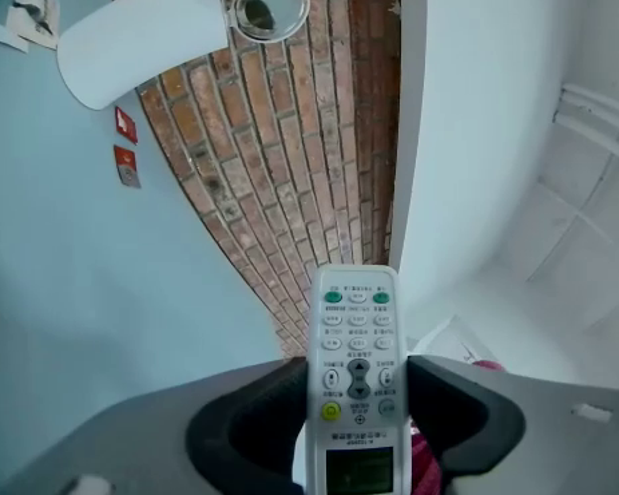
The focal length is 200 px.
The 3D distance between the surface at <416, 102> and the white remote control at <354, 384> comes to sixty-six centimetres.
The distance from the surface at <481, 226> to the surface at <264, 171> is one hundred forty-three centimetres.
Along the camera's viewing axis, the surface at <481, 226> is one hundred nine centimetres out.
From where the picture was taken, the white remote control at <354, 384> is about seven centimetres away.
